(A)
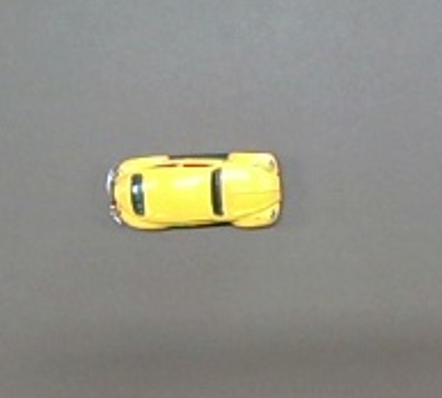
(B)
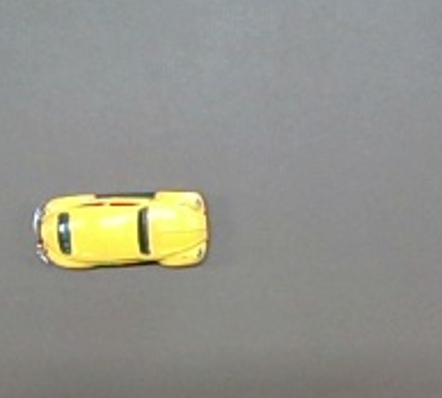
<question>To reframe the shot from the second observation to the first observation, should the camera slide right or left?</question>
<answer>left</answer>
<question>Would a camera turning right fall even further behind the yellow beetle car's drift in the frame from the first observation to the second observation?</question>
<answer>yes</answer>
